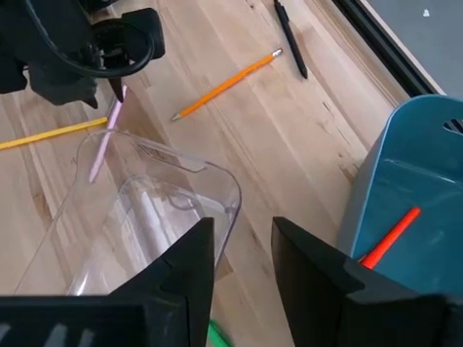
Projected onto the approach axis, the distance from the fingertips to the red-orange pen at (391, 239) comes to 22.7 centimetres.
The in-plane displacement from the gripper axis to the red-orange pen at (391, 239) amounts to 19.6 centimetres right and 14.5 centimetres down.
